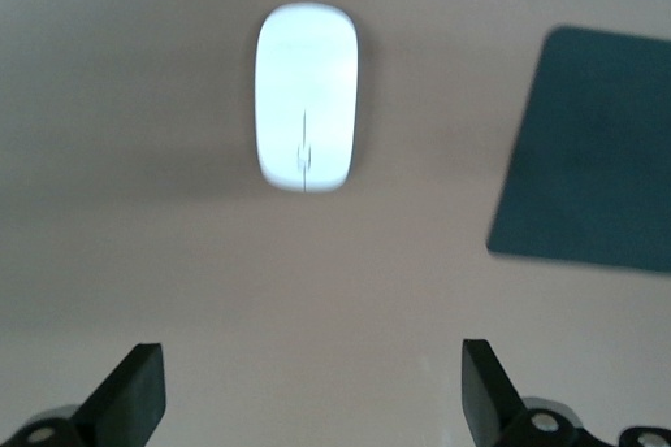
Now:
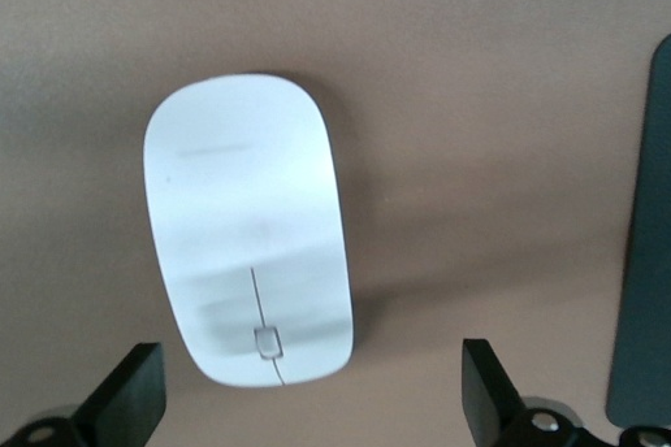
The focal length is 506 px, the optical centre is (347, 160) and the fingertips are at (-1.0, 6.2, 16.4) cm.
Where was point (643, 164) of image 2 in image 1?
[530, 103]
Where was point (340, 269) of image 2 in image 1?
[351, 125]
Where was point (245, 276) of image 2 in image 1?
[300, 115]
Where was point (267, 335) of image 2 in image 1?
[304, 153]
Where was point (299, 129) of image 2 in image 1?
[344, 45]
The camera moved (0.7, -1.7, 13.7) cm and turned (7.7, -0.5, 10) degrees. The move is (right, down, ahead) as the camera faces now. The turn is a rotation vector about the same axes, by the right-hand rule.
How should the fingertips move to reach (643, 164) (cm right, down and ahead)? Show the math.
In image 1: (530, 103)
Lens distortion: small
Corrected for the turn = (530, 103) rotated by (-7.7, 0.5, -10) degrees = (526, 140)
Disparity in x = 526 - 643 = -117 px
Pixels from centre = 526 - 347 = 179 px
Depth = (focal length · move right - pixels from centre · move ahead) / disparity = (506 · 0.7 - 179 · 13.7) / (-117) = (354.2 - 2452.3) / (-117) = -2098.1 / (-117) = 17.9 cm
Right of the camera = (x - centre x) · depth / focal length = (643 - 347) · 17.9 / 506 = 10.5 cm
Down from the camera = (y - centre y) · depth / focal length = (164 - 160) · 17.9 / 506 = 0.1 cm
From the fingertips = (right, down, depth) - fingertips = (10.5, 0.1, 17.9) - (-1.0, 6.2, 16.4) = (11.5, -6.1, 1.5) cm
Is that point where the fingertips would close? no
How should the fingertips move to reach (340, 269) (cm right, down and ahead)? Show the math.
In image 1: (351, 125)
Lens distortion: small
Corrected for the turn = (351, 125) rotated by (-7.7, 0.5, -10) degrees = (355, 192)
Disparity in y = 192 - 269 = -77 px
Pixels from centre = 192 - 160 = 32 px
Depth = (focal length · move down - pixels from centre · move ahead) / disparity = (506 · (-1.7) - 32 · 13.7) / (-77) = (-860.2 - 438.4) / (-77) = -1298.6 / (-77) = 16.9 cm
Right of the camera = (x - centre x) · depth / focal length = (340 - 347) · 16.9 / 506 = -0.2 cm
Down from the camera = (y - centre y) · depth / focal length = (269 - 160) · 16.9 / 506 = 3.6 cm
From the fingertips = (right, down, depth) - fingertips = (-0.2, 3.6, 16.9) - (-1.0, 6.2, 16.4) = (0.8, -2.6, 0.5) cm
Is that point where the fingertips would close? no
